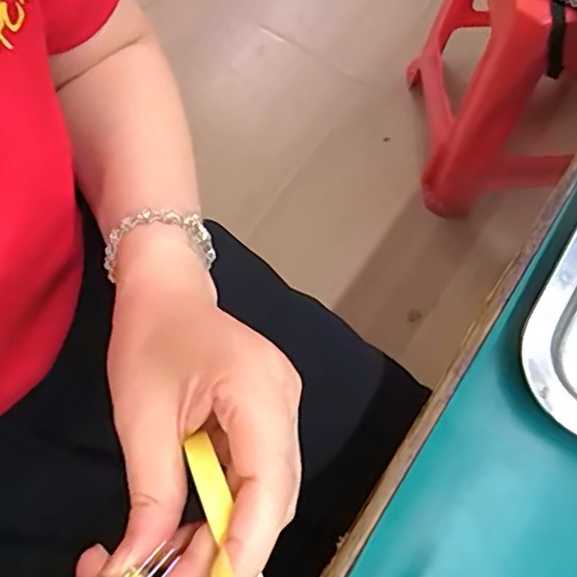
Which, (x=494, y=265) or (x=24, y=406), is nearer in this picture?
(x=24, y=406)

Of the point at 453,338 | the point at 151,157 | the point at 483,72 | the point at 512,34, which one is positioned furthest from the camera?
the point at 453,338

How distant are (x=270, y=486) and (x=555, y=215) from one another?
21.2cm

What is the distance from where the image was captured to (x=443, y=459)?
26.7 cm

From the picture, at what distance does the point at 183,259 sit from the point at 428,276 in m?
0.829

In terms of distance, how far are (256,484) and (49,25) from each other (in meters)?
0.220

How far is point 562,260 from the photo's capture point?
273 mm

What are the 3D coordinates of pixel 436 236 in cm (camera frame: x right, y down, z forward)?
(27.3, -9.5, 107.8)

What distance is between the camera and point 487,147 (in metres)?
0.972

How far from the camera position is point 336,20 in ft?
4.600

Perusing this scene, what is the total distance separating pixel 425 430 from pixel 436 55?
3.072 ft

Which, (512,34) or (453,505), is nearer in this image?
(453,505)

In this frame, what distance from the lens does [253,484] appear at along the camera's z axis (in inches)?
7.65

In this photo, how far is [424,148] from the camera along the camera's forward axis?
3.602 ft

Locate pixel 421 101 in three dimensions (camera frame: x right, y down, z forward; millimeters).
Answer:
(252, -352, 1106)

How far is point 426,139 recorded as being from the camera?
1.094 m

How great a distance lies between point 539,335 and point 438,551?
4.10 inches

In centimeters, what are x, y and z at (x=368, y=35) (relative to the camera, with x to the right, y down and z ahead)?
(18.1, -56.8, 132.0)

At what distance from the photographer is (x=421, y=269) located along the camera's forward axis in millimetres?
1063

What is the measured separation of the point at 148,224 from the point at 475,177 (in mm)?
859

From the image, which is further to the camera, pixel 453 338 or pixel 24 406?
pixel 453 338

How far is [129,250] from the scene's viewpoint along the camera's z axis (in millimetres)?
281

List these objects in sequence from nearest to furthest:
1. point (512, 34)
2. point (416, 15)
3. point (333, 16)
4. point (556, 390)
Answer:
point (556, 390) → point (512, 34) → point (416, 15) → point (333, 16)
